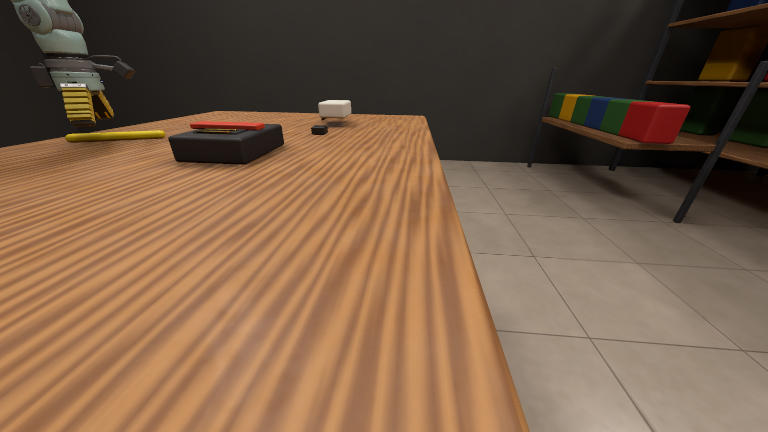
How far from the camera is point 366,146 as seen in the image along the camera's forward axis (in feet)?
1.969

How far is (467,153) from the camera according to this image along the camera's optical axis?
3.616m

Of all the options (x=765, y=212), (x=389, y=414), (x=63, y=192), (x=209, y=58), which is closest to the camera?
(x=389, y=414)

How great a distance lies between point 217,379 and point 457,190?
270.2 centimetres

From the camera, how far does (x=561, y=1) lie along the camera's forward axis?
2.834m

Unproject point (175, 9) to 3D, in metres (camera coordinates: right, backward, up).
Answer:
(-2.429, -3.184, 2.405)

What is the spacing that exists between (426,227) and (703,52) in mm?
4619

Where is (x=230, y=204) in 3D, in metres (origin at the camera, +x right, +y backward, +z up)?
(-0.181, -0.322, 0.014)

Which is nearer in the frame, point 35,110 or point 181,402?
point 181,402

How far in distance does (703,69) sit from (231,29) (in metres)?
5.145

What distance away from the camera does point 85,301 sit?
18.3 centimetres

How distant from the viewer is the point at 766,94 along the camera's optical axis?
2300 mm

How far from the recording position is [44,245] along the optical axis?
241mm

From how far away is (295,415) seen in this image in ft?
0.402

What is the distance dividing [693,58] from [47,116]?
25.693 ft

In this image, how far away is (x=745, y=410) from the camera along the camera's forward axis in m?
0.920

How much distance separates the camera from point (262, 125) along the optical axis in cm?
51.5

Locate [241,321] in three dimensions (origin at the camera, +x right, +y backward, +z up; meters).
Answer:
(-0.088, -0.169, -0.065)

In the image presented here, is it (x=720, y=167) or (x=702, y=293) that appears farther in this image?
(x=720, y=167)

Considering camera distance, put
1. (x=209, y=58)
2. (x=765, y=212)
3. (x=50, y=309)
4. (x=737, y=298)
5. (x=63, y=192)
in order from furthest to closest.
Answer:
(x=209, y=58)
(x=765, y=212)
(x=737, y=298)
(x=63, y=192)
(x=50, y=309)

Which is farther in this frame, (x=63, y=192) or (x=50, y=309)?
(x=63, y=192)

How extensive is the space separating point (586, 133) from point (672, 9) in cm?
167.8

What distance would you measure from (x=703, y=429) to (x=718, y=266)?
1304mm
